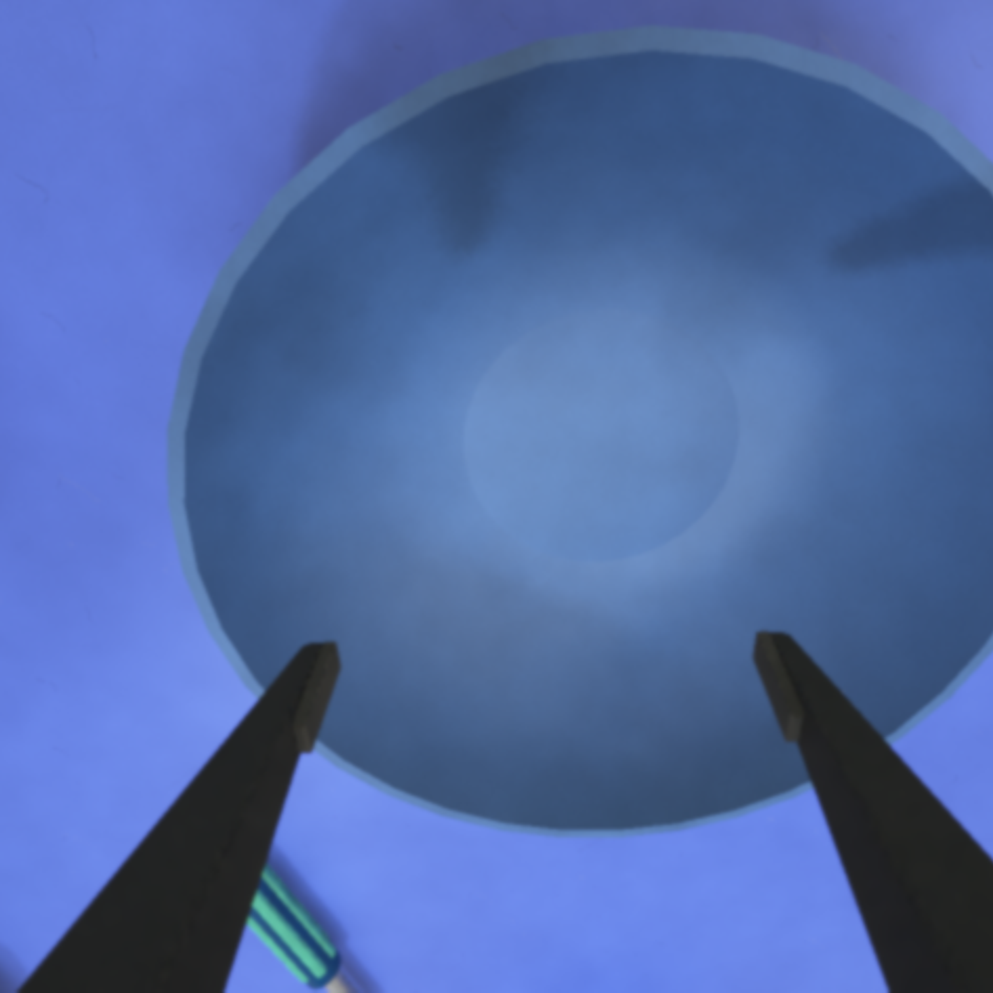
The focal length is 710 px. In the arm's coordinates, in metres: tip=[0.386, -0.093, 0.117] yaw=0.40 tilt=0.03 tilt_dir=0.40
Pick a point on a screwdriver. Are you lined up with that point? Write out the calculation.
Screwdriver: at (297, 937)
Where the gripper would land: (533, 451)
Error right in the picture ≈ -0.094 m
Error up in the picture ≈ -0.195 m
Picture right, in the arm's axes = (cos(yaw), sin(yaw)) = (cos(0.40), sin(0.40)) = (0.921, 0.389)
Picture up, in the arm's axes = (-sin(yaw), cos(yaw)) = (-0.389, 0.921)
Move = error right × picture right + error up × picture up = -0.094 × (0.921, 0.389) + (-0.195) × (-0.389, 0.921) = (-0.011, -0.216) m
New position = tip + move = (0.386, -0.093) + (-0.011, -0.216) = (0.375, -0.309) m
Length of the move = √((-0.011)² + (-0.216)²) = 0.216 m
Lined up (within 0.02 m)? 0.216 ≥ 0.02, so no
